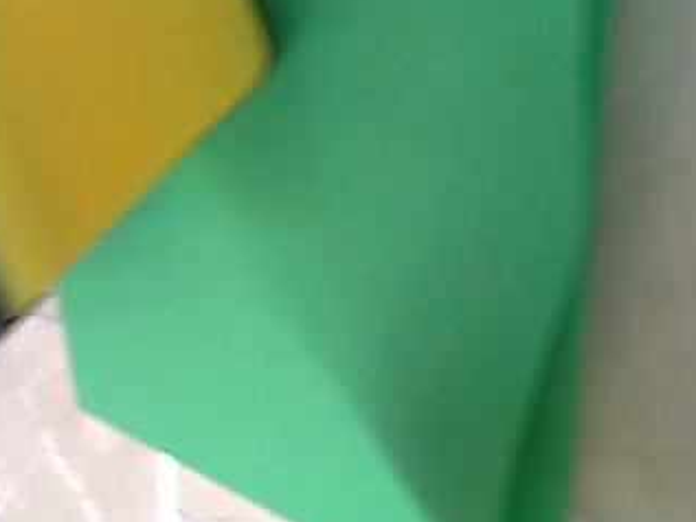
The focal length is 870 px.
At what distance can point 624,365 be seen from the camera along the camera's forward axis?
0.288 feet

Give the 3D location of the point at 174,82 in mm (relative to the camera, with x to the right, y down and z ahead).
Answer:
(-17, -17, 82)

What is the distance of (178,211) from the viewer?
0.395ft

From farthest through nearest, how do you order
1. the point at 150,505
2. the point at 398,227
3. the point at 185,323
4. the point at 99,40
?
the point at 150,505, the point at 185,323, the point at 398,227, the point at 99,40

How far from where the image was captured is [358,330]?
4.23 inches

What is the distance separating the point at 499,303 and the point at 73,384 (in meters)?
0.095

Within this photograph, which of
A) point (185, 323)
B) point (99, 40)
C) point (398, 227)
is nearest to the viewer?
point (99, 40)

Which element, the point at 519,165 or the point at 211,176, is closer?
the point at 519,165

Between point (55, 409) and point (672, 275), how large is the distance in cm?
12.5

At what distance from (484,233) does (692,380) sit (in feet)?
0.078

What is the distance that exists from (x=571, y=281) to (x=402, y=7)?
3.2 centimetres

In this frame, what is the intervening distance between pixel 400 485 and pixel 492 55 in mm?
57

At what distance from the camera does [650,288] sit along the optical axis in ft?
0.273

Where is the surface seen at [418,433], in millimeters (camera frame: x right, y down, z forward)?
(8, 21, 108)

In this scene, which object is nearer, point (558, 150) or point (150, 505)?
point (558, 150)

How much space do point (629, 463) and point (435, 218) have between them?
0.032 meters

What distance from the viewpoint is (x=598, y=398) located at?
91 millimetres

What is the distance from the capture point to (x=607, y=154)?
3.21 inches

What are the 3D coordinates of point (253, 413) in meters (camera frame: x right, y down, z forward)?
(-0.014, 0.023, 0.127)

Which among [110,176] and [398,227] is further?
[398,227]

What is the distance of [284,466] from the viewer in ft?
0.415

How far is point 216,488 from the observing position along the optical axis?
0.460 feet

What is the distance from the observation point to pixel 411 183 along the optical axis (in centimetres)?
9.5
